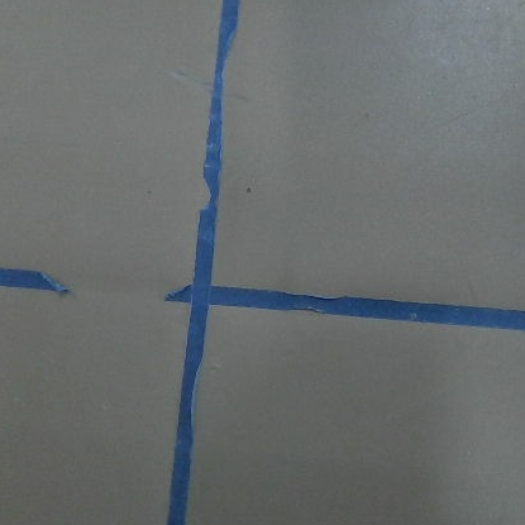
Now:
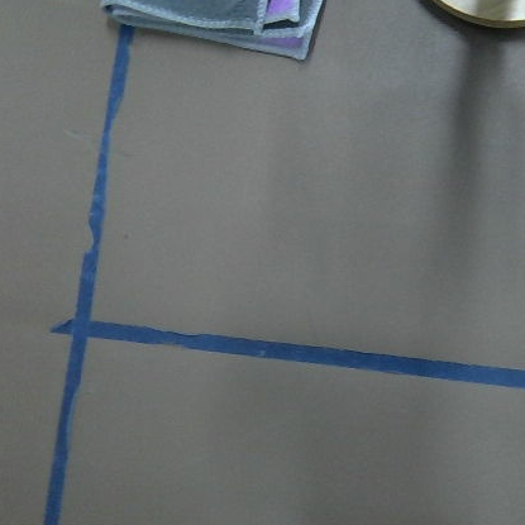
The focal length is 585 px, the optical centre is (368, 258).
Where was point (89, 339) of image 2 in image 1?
[211, 307]
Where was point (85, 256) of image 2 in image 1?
[201, 213]
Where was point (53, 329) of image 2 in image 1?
[169, 297]
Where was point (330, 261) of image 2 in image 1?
[486, 210]
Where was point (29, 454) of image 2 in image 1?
[147, 439]
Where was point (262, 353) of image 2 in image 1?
[412, 316]
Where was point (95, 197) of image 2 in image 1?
[210, 147]
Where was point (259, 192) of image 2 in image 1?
[401, 136]
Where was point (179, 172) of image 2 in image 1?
[305, 116]
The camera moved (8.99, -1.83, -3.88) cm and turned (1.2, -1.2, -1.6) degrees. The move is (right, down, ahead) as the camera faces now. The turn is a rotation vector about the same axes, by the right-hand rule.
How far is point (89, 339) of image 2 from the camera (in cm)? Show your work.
Same point in image 1: (211, 307)
Lens distortion: small
Corrected for the turn = (211, 307) rotated by (-1.2, 1.2, 1.6) degrees = (222, 315)
Shift in x = 222 - 89 = 133 px
Pixels from centre = 222 - 368 = -146 px
Depth = (focal length * move right - pixels from centre * move ahead) / shift = (585 * 8.99 - (-146) * (-3.88)) / 133 = (5259.15 - 566.48) / 133 = 4692.67 / 133 = 35.3 cm
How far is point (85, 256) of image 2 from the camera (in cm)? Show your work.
Same point in image 1: (201, 213)
Lens distortion: small
Corrected for the turn = (201, 213) rotated by (-1.2, 1.2, 1.6) degrees = (216, 221)
Shift in x = 216 - 85 = 131 px
Pixels from centre = 216 - 368 = -152 px
Depth = (focal length * move right - pixels from centre * move ahead) / shift = (585 * 8.99 - (-152) * (-3.88)) / 131 = (5259.15 - 589.76) / 131 = 4669.39 / 131 = 35.6 cm
